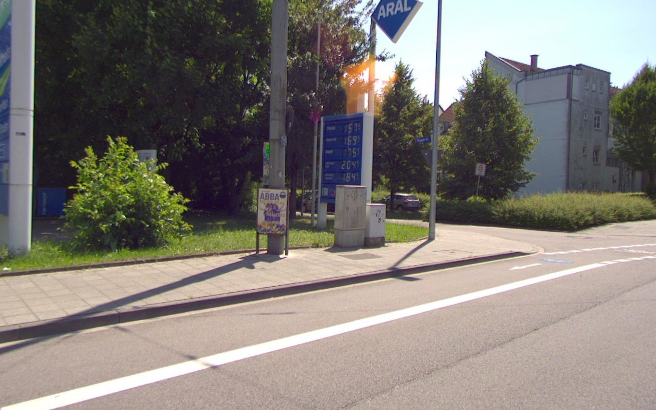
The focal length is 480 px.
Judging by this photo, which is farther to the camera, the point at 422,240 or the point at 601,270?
the point at 422,240

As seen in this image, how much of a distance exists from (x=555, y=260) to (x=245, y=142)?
410 inches

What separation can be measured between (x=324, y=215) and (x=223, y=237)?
5098mm

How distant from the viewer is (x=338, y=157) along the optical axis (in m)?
14.6

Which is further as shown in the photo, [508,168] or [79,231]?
[508,168]

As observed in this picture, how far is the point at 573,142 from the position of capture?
39.1m

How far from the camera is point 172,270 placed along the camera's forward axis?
7559 mm

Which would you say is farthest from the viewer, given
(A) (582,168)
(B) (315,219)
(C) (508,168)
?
(A) (582,168)

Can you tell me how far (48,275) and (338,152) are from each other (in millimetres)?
9415

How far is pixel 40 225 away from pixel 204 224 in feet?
18.1

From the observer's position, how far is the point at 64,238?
9894 mm

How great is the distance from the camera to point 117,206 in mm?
9129

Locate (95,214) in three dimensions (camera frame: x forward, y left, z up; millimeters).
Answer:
(8754, 4369, -173)

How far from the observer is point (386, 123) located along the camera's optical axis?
33.8 metres

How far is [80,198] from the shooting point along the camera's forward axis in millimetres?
8741

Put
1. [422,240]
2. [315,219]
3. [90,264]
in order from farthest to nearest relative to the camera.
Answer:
[315,219] → [422,240] → [90,264]

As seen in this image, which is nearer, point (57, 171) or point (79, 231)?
point (79, 231)

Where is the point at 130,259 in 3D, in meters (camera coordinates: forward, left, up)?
(7.90, 3.33, -0.88)

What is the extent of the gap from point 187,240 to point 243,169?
10151 millimetres

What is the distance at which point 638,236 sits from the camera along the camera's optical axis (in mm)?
19025

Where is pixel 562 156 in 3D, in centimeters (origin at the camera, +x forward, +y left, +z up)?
(3943, -1839, 370)

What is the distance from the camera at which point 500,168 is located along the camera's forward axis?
26.8 meters

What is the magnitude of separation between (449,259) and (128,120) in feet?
36.3
